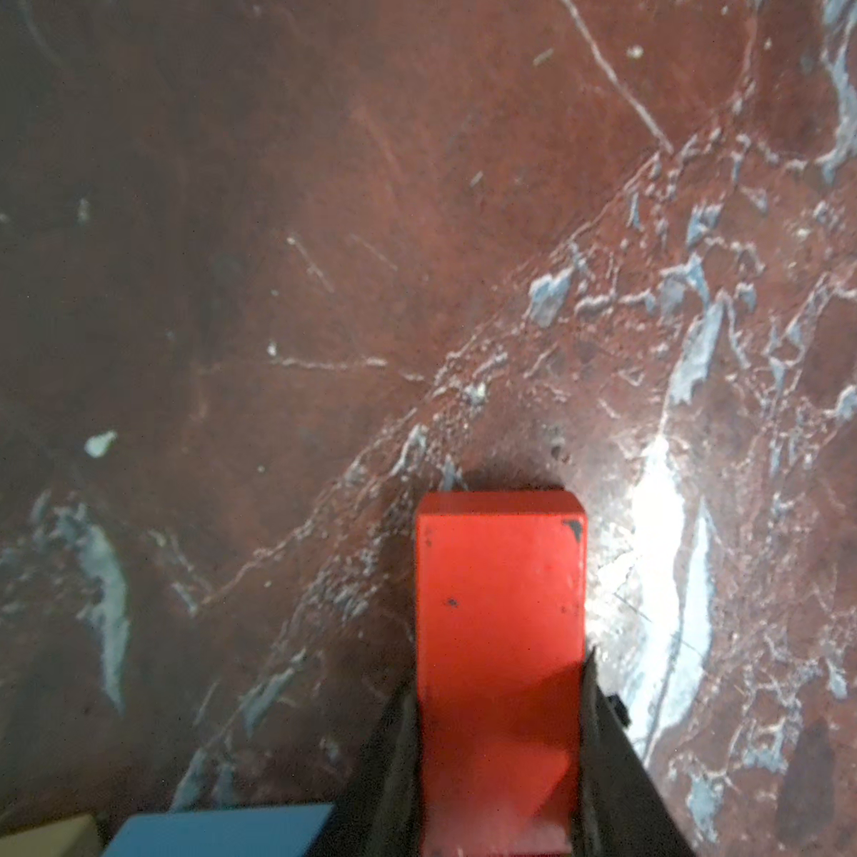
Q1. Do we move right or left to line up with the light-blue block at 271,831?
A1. left

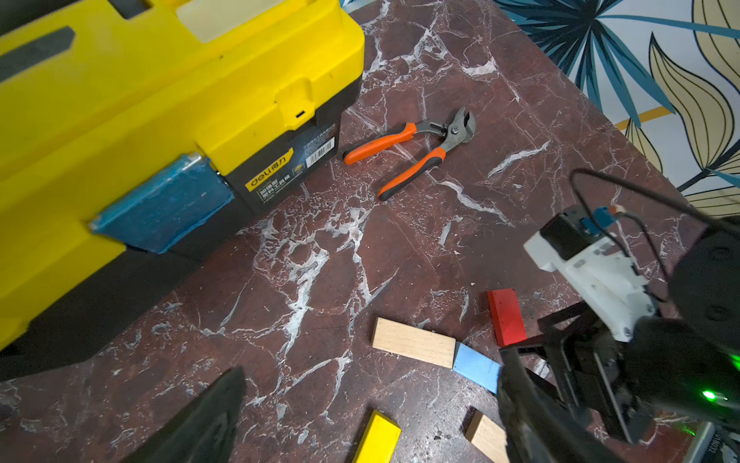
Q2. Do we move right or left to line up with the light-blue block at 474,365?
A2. right

